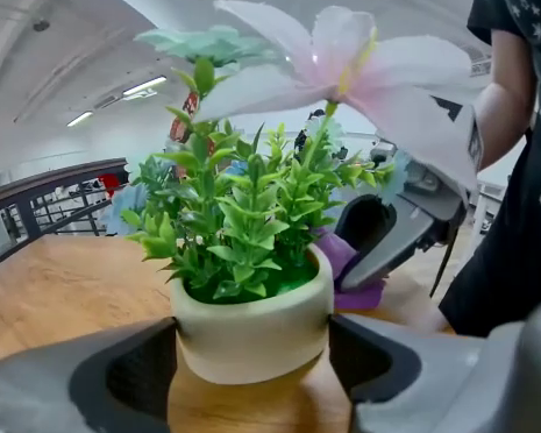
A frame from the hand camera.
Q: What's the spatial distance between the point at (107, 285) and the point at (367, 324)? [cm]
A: approx. 31 centimetres
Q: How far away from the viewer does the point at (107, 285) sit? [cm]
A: approx. 18 centimetres
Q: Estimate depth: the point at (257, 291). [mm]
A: approx. 101 millimetres
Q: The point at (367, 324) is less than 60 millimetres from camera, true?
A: nope
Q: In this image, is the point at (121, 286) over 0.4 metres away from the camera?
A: nope
